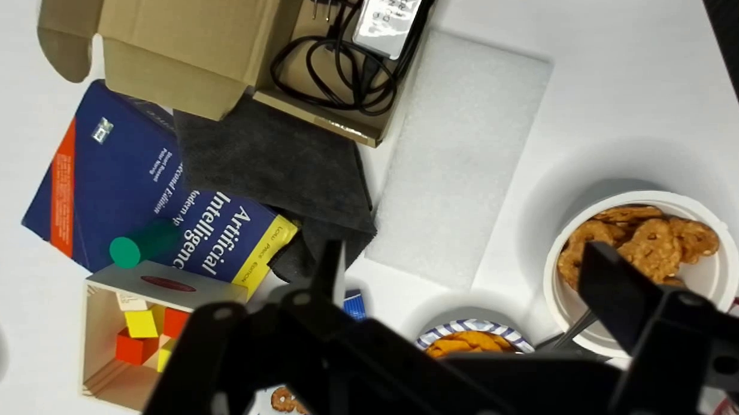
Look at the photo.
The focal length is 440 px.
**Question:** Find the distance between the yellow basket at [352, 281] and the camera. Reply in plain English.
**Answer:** I can't spot any yellow basket.

